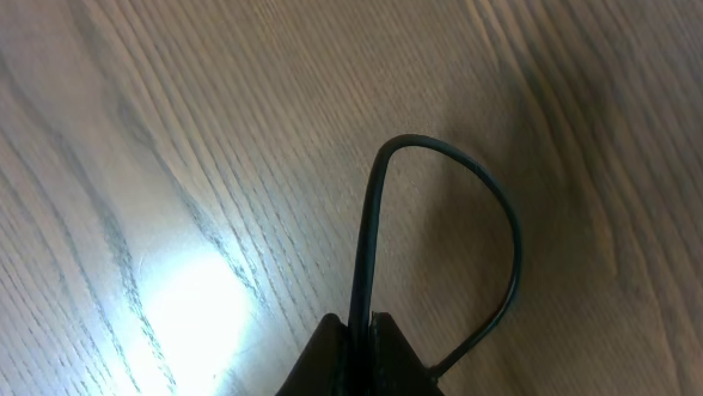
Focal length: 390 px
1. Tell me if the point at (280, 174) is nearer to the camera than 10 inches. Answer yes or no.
Yes.
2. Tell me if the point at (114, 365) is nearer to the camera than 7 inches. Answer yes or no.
No.
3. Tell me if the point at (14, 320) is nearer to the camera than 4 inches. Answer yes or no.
No.
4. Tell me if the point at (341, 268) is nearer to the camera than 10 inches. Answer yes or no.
Yes.
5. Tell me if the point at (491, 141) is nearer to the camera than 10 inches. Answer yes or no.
Yes.
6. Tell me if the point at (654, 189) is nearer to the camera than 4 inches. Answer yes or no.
No.
